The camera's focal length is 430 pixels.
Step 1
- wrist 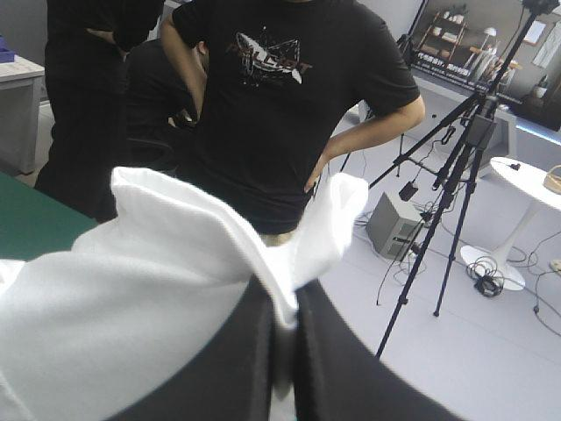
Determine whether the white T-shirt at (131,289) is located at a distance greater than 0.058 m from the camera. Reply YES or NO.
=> YES
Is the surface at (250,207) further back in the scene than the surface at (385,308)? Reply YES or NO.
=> NO
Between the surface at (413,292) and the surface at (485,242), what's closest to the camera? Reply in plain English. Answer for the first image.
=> Going with the surface at (413,292).
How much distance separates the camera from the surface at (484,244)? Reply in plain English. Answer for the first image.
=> 3.16 m.
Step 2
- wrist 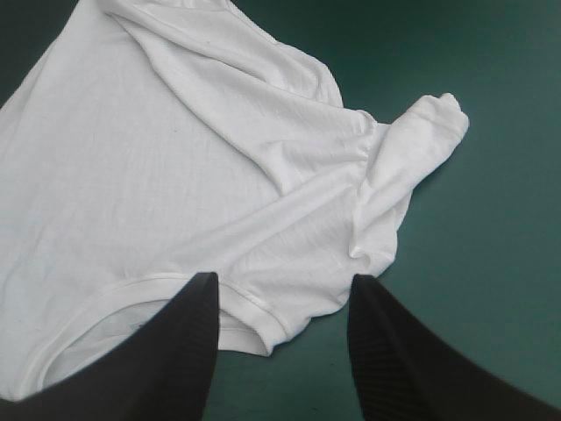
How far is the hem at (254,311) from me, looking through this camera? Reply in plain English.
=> Maybe 0.35 m.
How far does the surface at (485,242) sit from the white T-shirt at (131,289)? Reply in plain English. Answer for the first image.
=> About 3.45 m apart.
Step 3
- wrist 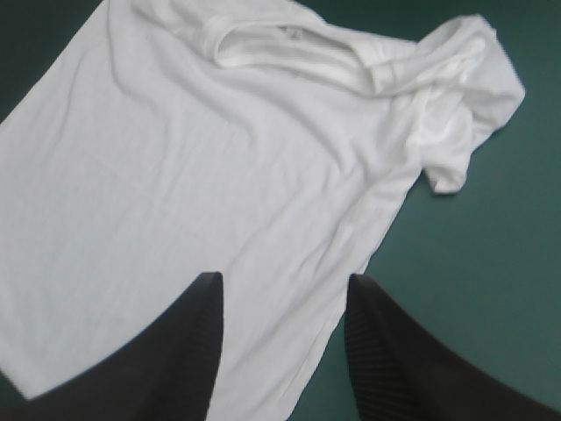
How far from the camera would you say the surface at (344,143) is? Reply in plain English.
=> 0.42 m.
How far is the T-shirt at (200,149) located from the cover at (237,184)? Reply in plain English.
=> roughly 0.06 m
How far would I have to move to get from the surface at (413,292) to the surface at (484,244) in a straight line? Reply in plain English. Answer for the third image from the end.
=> 1.02 m
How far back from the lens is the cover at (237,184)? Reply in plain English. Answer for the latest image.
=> Roughly 0.42 m from the viewpoint.
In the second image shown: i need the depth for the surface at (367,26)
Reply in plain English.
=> Its depth is about 0.49 m.
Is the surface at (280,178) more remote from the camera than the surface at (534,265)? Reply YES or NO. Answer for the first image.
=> NO
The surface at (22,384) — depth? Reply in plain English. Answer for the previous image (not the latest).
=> Around 0.35 m.
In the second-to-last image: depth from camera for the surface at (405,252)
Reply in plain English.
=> About 0.38 m from the camera.
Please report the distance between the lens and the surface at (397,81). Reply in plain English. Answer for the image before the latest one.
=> That's 0.46 m.
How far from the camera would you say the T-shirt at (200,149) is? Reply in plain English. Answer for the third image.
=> Approximately 0.44 m.
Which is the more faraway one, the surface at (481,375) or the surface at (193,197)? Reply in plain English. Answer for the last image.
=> The surface at (193,197), by depth.
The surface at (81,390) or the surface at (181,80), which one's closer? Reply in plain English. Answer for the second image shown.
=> the surface at (81,390)
